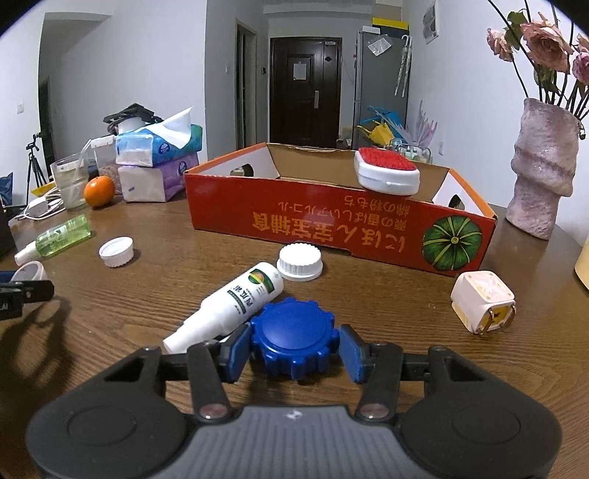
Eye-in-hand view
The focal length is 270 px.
### Out of the white spray bottle near (236, 302) and the blue scalloped lid near (293, 337), which one is the farther away?
[a] the blue scalloped lid
[b] the white spray bottle
[b]

### Report the depth value at pixel (489, 393).
[a] 11.3 centimetres
[b] 5.3 centimetres
[b]

### Next: pixel (311, 94) or pixel (397, 336), which is closer to the camera?
[a] pixel (311, 94)
[b] pixel (397, 336)
[b]

### In this picture, how far from the camera is pixel (106, 332)?
[a] 24.4 centimetres
[b] 17.2 centimetres
[c] 34.5 centimetres
[d] 48.8 centimetres
[b]

